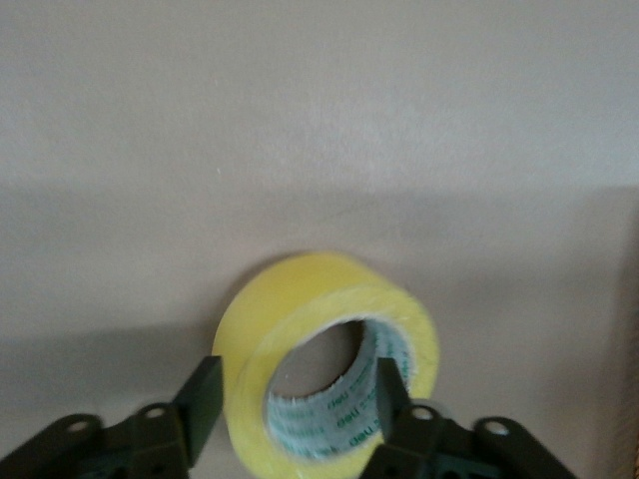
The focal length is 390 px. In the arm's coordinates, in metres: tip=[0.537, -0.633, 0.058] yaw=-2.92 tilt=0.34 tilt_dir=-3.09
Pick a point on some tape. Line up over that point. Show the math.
Tape: at (322, 434)
Going straight down, the gripper lands at: (268, 337)
Gap right in the picture: about 0.023 m
Gap up in the picture: about -0.051 m
Picture right, in the arm's axes = (cos(yaw), sin(yaw)) = (cos(-2.92), sin(-2.92)) = (-0.976, -0.220)
Picture up, in the arm's axes = (-sin(yaw), cos(yaw)) = (0.220, -0.976)
Move = gap right * picture right + gap up * picture up = 0.023 * (-0.976, -0.220) + (-0.051) * (0.220, -0.976) = (-0.034, 0.045) m
Target = tip + move = (0.537, -0.633) + (-0.034, 0.045) = (0.503, -0.588) m
Length of the move = sqrt((-0.034)^2 + 0.045^2) = 0.056 m
Lined up to begin with (within 0.02 m)? 0.056 >= 0.02, so no
